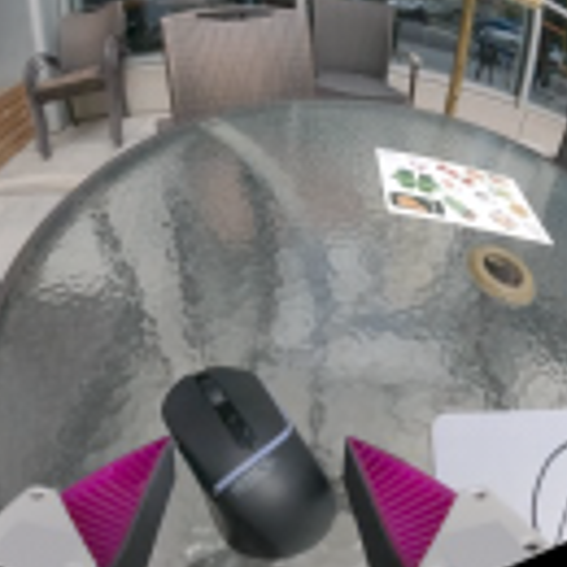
how far away is the surface at column 259, row 473 from the camera in this shot 5.9 inches
Work out how far the surface at column 455, row 351 is from the camera's viewpoint. 10.2 inches
Tell me the distance between the surface at column 455, row 351 and the surface at column 464, row 89. 111.2 inches
